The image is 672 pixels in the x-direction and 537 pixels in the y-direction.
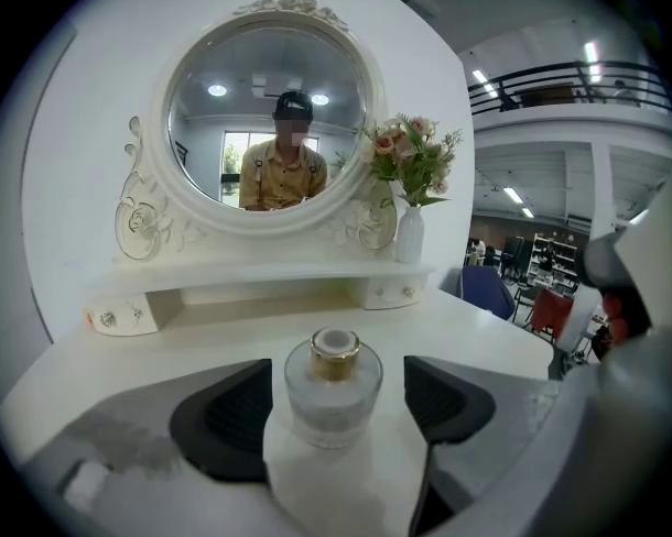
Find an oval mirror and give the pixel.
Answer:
(264, 127)

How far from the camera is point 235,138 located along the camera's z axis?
5.784ft

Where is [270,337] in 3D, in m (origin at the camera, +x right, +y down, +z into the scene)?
(-0.100, 0.105, 0.234)

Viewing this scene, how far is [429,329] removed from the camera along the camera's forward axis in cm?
27.0

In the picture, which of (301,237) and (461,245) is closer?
(301,237)

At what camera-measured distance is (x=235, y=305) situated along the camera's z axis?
306 millimetres

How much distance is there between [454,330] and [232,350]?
1.222 feet

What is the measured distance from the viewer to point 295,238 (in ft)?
1.118

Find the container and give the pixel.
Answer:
(333, 397)

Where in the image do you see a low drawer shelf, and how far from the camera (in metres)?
(257, 287), 0.331 metres

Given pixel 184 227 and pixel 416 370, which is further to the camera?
pixel 184 227

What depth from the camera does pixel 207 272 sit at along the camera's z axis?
0.233m

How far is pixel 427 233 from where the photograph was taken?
0.543 m

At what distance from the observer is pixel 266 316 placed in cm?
28.3

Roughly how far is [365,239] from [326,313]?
0.645ft

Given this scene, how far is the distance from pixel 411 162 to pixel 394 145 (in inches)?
1.67

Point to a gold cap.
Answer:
(333, 355)

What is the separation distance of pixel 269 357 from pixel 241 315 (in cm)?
12.3

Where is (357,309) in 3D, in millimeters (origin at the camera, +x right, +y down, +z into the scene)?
(43, 83, 327)

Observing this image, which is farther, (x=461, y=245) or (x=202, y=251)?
(x=461, y=245)

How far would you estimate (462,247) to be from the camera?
0.684 metres
